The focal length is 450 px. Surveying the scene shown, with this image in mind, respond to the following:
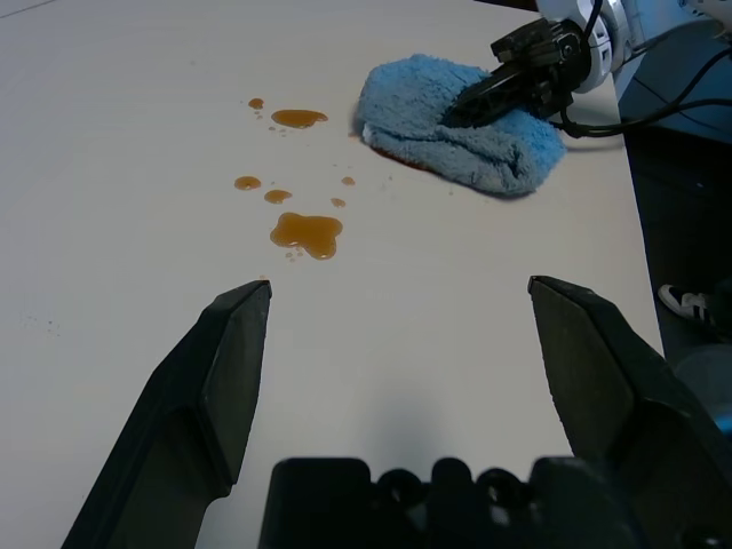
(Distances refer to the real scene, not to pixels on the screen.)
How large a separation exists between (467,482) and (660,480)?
0.124 feet

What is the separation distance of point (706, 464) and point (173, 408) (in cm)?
8.2

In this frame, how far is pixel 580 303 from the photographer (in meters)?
0.098

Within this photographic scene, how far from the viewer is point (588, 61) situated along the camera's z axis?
35.9 centimetres

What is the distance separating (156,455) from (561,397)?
0.277ft

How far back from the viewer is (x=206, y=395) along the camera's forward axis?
0.079m

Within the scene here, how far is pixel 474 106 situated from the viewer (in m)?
0.339

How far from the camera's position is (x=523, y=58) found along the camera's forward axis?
1.115 feet

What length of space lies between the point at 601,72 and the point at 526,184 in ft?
0.423

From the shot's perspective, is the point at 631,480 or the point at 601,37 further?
the point at 601,37

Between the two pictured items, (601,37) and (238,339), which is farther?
(601,37)

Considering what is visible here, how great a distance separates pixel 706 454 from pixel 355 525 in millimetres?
51

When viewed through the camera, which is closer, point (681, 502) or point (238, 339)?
point (681, 502)

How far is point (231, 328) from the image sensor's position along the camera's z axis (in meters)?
0.095

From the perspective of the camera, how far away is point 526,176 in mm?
327

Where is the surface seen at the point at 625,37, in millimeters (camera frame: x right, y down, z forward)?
(208, -193, 360)

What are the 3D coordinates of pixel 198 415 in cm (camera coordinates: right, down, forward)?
(-2.9, 2.4, 7.7)

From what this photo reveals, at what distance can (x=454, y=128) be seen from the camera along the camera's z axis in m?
0.347

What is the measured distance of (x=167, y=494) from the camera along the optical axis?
2.88 inches

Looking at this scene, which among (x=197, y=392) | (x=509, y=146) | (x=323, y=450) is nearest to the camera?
(x=197, y=392)

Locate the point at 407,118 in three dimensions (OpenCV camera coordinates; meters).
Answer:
(0.032, -0.124, 0.352)

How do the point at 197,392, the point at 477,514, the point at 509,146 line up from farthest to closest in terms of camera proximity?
the point at 509,146, the point at 197,392, the point at 477,514

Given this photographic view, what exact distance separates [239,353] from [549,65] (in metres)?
0.342
